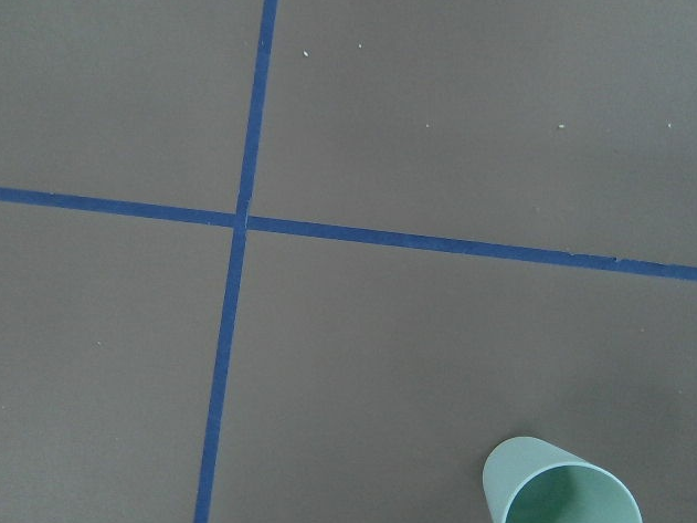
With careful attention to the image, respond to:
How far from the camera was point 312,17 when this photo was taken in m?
0.368

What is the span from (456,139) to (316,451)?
240mm

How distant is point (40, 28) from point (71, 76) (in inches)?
1.73

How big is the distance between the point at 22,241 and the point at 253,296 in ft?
0.563

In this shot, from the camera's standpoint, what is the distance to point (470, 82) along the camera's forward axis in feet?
1.196

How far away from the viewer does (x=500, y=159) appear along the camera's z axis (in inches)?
14.26

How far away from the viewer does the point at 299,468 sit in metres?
0.357

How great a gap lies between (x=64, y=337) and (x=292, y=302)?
164mm

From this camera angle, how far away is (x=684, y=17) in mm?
363

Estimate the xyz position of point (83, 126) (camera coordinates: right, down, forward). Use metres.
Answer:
(-0.191, -0.097, 0.369)

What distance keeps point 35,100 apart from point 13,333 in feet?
0.555

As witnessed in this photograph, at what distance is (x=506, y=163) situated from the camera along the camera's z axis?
0.362 m

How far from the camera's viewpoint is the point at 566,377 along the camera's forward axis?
0.355 metres

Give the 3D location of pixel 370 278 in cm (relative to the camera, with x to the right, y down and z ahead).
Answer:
(1.6, 1.2, 36.1)

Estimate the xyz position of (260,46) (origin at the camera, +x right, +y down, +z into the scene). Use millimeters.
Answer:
(-63, -154, 368)

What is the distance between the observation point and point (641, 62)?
36.2 cm

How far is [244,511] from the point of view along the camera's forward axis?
14.05 inches

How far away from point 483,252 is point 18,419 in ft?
1.149
